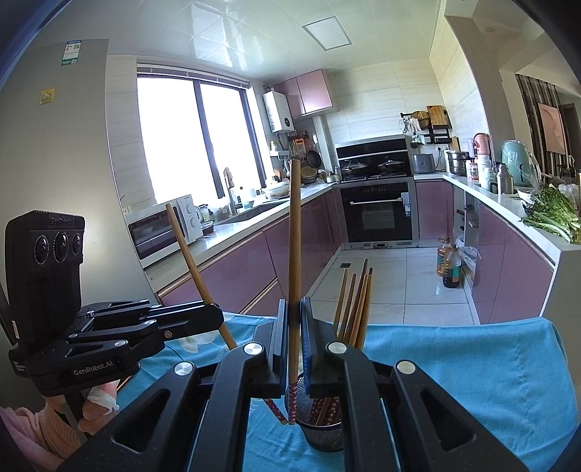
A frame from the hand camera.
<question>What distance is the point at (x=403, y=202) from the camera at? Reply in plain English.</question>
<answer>Its depth is about 2.01 meters.</answer>
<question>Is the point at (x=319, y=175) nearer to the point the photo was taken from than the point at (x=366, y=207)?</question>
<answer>no</answer>
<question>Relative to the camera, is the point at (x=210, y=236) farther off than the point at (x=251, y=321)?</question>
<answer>yes</answer>
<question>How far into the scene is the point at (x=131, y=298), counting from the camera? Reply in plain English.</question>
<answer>Maybe 0.51 meters.</answer>
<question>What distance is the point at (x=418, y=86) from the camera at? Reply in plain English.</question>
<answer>It's about 1.77 meters away.</answer>
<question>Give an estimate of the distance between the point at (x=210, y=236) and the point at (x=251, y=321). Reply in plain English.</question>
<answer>Around 0.77 meters.</answer>
